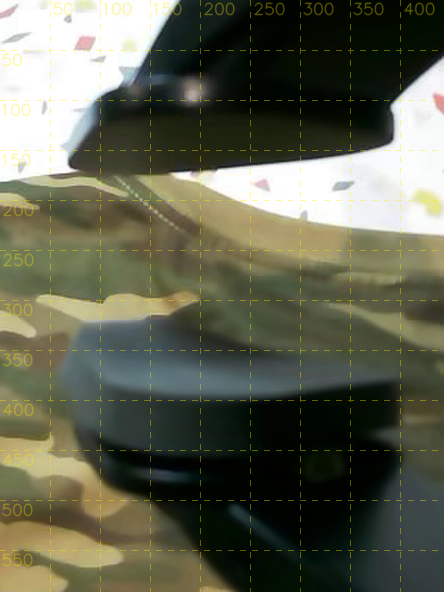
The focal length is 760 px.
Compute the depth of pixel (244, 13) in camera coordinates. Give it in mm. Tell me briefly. Somewhere near 76 millimeters.
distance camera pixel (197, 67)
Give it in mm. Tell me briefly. Looks like 86 millimeters.
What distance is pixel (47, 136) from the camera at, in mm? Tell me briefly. 334 millimeters, roughly.
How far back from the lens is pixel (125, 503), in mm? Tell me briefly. Depth: 250 millimeters.
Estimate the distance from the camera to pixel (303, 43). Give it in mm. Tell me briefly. About 81 millimeters.
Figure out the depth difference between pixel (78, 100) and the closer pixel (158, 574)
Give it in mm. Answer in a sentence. Pixel (78, 100) is farther by 102 millimeters.
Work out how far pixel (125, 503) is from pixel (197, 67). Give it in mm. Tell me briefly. Best guess: 191 millimeters.
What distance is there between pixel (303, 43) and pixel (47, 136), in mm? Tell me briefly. roughly 272 millimeters
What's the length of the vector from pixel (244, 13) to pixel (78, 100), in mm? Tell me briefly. About 281 millimeters.
